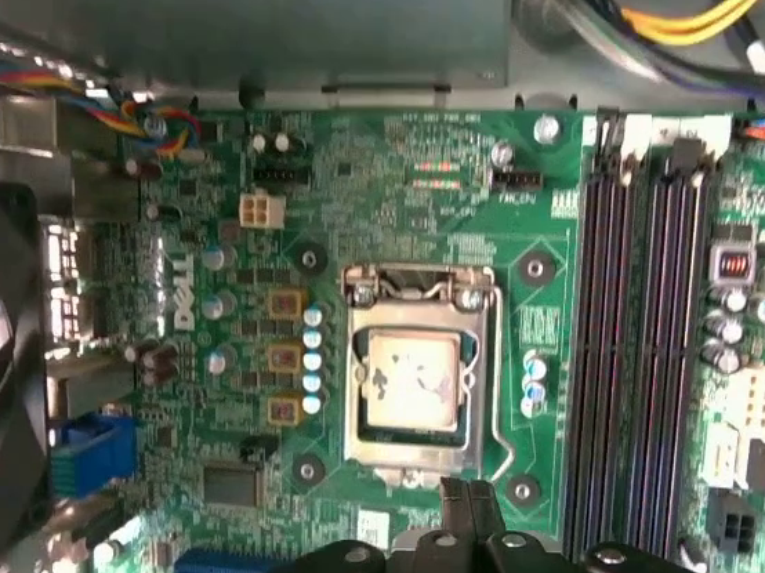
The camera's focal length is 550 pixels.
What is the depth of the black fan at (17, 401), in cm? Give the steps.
Physical span ~ 8.7 cm
Edge pixels: (17, 185), (17, 537)
Apparent span = 537 - 185 = 352 px
Distance = focal length * physical span / apparent span = 550 * 8.7 / 352 = 13.6 cm
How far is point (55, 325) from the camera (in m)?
0.186
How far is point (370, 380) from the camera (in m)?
0.175
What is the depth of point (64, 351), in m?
0.189
